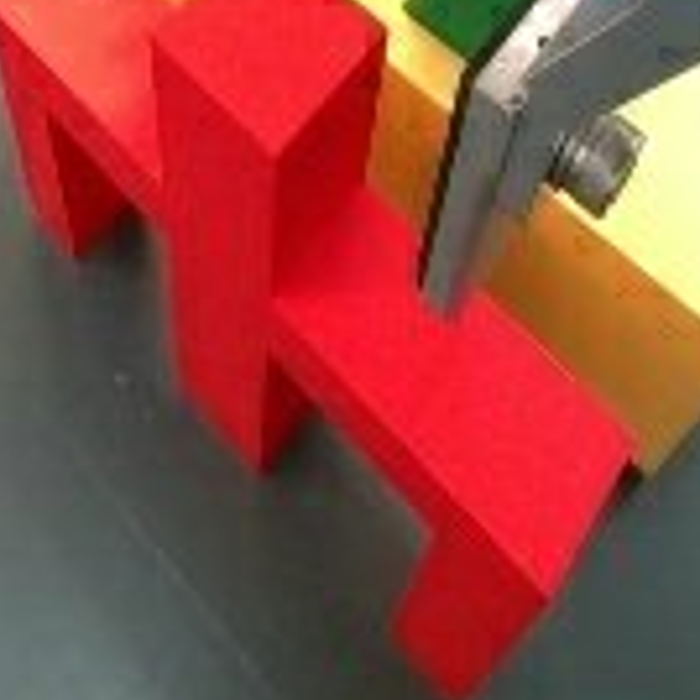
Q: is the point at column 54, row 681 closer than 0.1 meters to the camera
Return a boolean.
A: False
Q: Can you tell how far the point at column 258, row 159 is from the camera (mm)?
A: That's 132 millimeters.
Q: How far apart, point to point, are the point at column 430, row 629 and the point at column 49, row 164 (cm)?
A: 12.9 centimeters
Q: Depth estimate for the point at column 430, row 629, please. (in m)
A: 0.185 meters or so.
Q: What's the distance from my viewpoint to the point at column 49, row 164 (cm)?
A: Approximately 20.8 centimeters.
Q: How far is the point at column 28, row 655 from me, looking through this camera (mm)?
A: Estimated at 190 millimeters.
